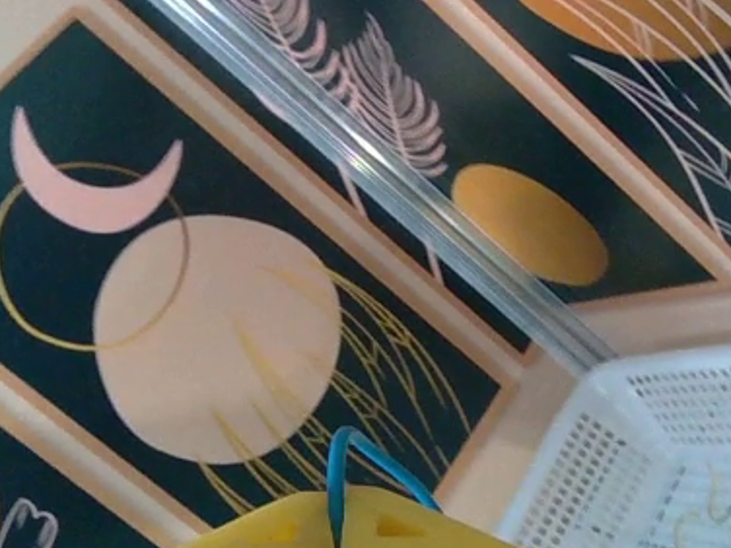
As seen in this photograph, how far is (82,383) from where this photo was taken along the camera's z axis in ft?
2.359

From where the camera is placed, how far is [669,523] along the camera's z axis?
0.690 meters

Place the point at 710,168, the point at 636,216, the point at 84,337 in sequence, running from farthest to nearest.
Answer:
the point at 84,337
the point at 636,216
the point at 710,168

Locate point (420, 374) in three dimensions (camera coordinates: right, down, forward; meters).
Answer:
(0.059, 0.109, 0.849)

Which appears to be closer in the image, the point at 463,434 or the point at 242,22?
the point at 242,22

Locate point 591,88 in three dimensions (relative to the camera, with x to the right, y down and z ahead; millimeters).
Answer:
(169, -140, 582)

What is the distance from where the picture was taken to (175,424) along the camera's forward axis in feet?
2.454

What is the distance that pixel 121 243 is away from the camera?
2.455 ft

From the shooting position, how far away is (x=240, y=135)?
80.6 centimetres

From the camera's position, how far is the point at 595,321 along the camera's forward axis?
2.875 ft

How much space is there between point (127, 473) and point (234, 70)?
424mm

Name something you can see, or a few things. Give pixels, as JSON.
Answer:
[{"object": "blue wire", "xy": [337, 471]}]

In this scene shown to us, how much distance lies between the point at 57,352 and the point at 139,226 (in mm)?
145

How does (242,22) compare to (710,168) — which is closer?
(710,168)

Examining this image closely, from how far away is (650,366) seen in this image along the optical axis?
694 mm

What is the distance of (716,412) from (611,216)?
0.188 metres

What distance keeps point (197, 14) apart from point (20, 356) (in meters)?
0.387

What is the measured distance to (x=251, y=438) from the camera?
77.4 centimetres
